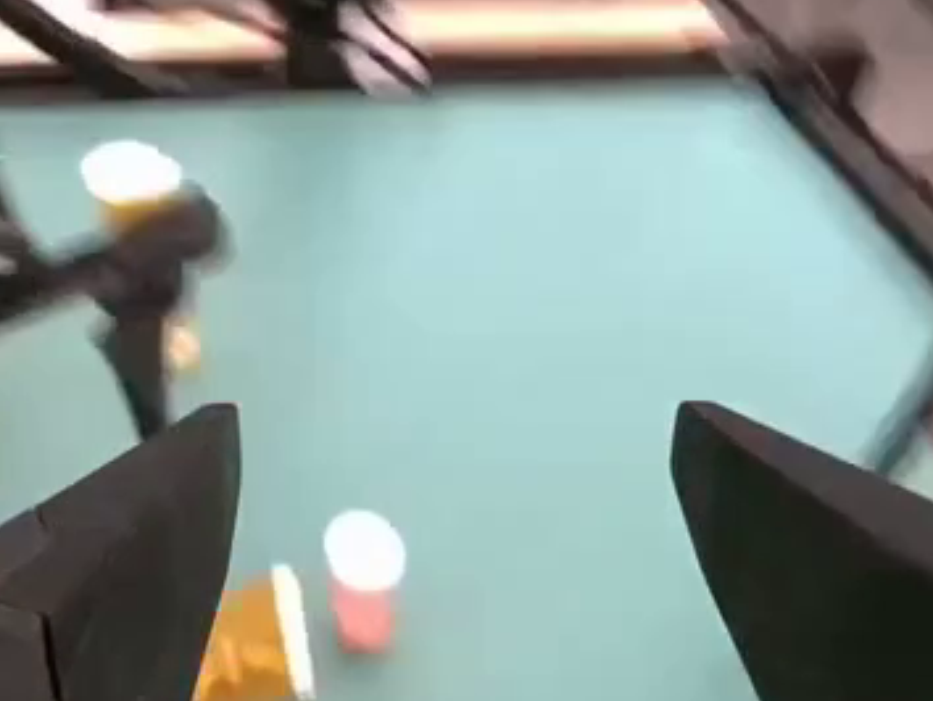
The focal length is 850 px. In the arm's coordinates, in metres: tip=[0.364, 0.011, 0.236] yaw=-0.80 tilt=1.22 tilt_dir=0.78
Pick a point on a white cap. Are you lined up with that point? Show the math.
White cap: pixel (359, 538)
Where the gripper would land if lowered vertically: below the image
Offset right in the image ≈ -0.018 m
Offset up in the image ≈ 0.105 m
Image right, in the arm's axes = (cos(yaw), sin(yaw)) = (cos(-0.80), sin(-0.80)) = (0.697, -0.717)
Image up, in the arm's axes = (-sin(yaw), cos(yaw)) = (0.717, 0.697)
Move = offset right × image right + offset up × image up = -0.018 × (0.697, -0.717) + 0.105 × (0.717, 0.697) = (0.063, 0.086) m
Goal = tip + move = (0.364, 0.011) + (0.063, 0.086) = (0.427, 0.097) m
Length of the move = √(0.063² + 0.086²) = 0.107 m
Lined up (within 0.02 m)? 0.107 ≥ 0.02, so no
